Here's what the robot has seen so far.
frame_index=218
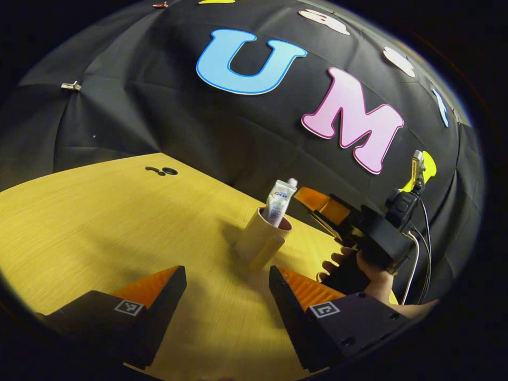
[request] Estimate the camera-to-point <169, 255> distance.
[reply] Approximately 0.210 meters.
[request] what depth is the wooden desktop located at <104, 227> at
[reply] Roughly 0.175 meters.
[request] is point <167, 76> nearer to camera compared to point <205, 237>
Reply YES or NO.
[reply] NO
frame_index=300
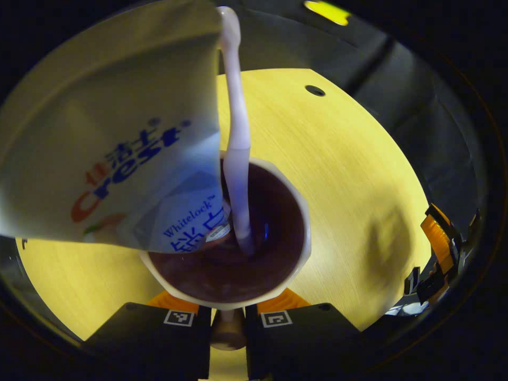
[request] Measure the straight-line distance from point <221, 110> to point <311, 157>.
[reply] That's roughly 0.171 meters.
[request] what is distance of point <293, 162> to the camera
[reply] Roughly 0.239 meters from the viewpoint.
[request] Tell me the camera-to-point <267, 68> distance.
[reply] Approximately 0.323 meters.
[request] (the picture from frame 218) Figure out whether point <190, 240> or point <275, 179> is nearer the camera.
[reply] point <190, 240>
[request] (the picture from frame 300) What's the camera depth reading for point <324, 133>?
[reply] That's 0.274 meters.
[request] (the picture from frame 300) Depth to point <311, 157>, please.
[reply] Roughly 0.248 meters from the viewpoint.
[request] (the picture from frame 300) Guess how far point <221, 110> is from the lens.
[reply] Roughly 0.256 meters.
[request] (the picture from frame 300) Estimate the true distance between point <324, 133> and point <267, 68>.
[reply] Best guess: 0.255 meters.
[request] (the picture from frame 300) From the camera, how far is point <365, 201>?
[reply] 0.245 meters.
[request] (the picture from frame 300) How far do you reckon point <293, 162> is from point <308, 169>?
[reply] About 0.025 meters.
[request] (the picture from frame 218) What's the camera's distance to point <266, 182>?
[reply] Looks like 0.597 meters.
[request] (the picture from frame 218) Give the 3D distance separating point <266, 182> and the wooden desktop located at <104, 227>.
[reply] Looks like 0.508 meters.
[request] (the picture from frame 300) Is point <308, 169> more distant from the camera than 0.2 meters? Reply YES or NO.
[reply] YES
